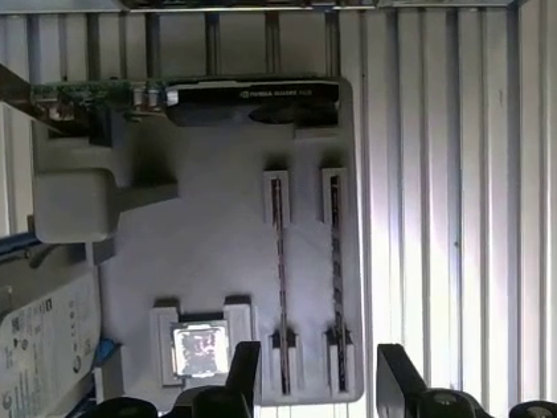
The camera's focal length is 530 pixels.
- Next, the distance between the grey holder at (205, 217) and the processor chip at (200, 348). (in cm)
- 8.4 centimetres.
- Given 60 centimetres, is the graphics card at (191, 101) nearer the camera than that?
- Yes.
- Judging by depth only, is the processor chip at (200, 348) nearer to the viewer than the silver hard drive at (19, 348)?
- No.
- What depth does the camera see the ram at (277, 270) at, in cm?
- 34.4 centimetres.
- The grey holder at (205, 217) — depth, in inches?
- 13.4 inches.
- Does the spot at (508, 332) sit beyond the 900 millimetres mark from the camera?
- No.
